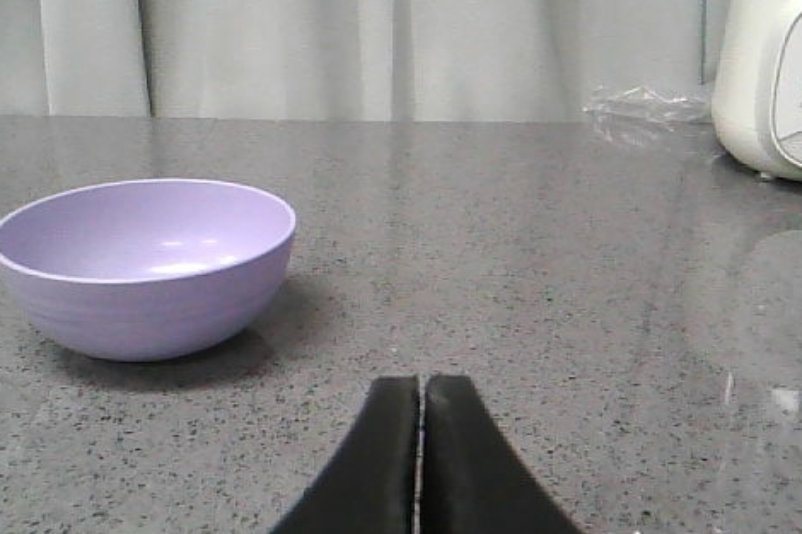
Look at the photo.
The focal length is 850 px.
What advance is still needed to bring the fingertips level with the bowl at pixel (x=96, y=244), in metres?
Approx. 0.299 metres.
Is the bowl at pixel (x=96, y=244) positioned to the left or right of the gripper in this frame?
Left, that's it.
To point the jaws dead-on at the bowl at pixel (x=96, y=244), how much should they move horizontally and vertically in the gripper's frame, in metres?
It's 0.163 metres left and 0.092 metres down in the gripper's frame.
